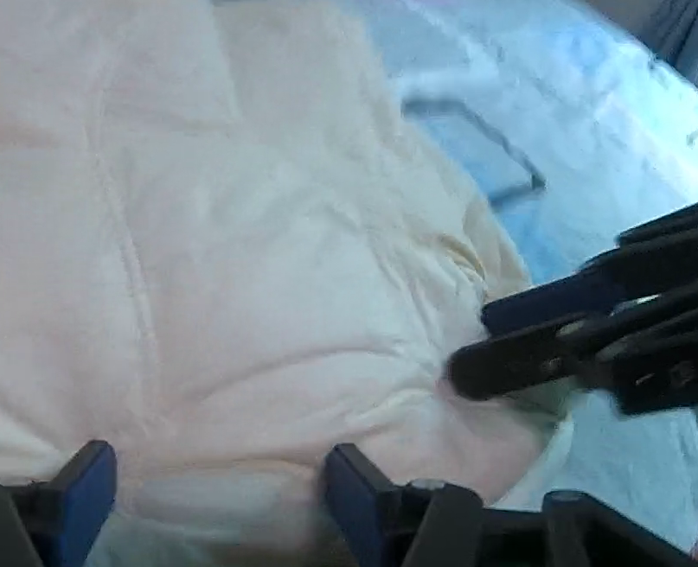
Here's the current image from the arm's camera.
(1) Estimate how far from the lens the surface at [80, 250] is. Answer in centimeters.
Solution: 15.4
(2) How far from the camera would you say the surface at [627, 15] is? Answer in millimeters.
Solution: 1063
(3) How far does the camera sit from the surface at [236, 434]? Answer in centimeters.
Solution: 14.7
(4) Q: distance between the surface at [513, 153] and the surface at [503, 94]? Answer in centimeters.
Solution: 9.6
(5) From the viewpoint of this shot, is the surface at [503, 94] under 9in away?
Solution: No.
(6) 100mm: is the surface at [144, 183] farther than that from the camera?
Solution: Yes.
